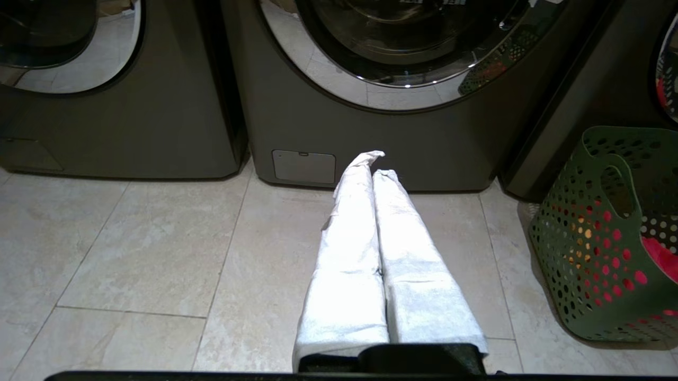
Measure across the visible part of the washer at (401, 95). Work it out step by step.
True span ≈ 67.4 cm
Edges: (241, 95), (542, 95)
Span in pixels = 542 - 241 = 301 px
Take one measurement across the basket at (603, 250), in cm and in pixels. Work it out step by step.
True span ≈ 45.3 cm
Edges: (603, 126), (603, 340)
Span in pixels = 340 - 126 = 214 px
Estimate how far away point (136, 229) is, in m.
0.898
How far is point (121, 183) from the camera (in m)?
0.990
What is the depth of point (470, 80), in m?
0.703
